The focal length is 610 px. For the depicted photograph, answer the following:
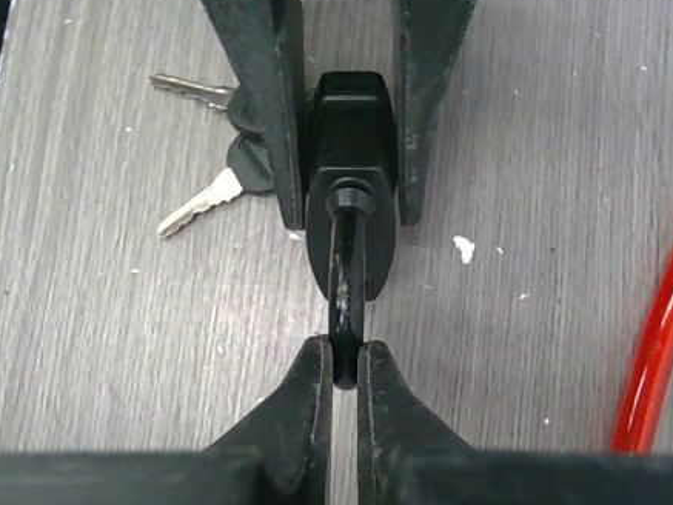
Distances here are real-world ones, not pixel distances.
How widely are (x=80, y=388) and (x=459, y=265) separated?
0.479 ft

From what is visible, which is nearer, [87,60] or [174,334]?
[174,334]

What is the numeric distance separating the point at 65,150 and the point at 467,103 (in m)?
0.156

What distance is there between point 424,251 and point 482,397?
56 millimetres

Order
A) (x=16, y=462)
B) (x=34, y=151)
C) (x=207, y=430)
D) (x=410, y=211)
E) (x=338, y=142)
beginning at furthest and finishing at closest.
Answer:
(x=34, y=151) > (x=207, y=430) > (x=410, y=211) > (x=338, y=142) > (x=16, y=462)

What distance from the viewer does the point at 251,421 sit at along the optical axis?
0.092 m

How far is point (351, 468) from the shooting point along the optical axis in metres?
0.210

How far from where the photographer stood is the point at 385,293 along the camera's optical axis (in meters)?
0.220

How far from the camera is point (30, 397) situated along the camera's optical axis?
223 millimetres

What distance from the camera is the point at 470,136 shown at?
227mm

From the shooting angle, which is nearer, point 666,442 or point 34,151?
point 666,442

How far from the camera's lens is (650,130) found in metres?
0.223

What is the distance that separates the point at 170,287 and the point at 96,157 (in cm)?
5.9

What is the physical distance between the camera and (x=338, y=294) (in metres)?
0.144

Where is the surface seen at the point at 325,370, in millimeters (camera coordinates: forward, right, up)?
(118, -2, -23)

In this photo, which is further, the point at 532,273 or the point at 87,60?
the point at 87,60

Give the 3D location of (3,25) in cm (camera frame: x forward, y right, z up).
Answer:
(25.3, -13.5, 9.2)

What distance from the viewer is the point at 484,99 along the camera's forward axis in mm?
229

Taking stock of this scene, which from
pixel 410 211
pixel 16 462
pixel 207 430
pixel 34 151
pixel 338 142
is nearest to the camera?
pixel 16 462

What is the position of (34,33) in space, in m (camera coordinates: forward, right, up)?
(0.248, -0.121, 0.088)

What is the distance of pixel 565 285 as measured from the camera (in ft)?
0.707

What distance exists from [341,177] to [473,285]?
0.083 meters

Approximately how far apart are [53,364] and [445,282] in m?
0.148
